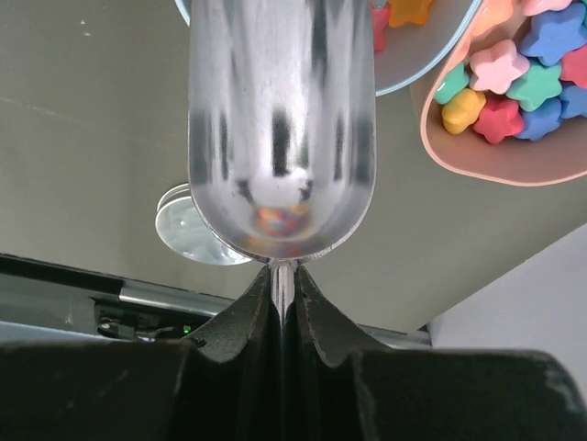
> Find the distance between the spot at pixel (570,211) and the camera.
0.26 meters.
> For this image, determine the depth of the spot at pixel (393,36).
0.15 meters.
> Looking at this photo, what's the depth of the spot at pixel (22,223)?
0.29 meters.
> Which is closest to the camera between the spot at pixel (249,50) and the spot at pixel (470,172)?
The spot at pixel (249,50).
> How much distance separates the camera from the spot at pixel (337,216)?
0.11 meters.
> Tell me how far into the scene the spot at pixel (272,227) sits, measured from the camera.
0.11 meters.
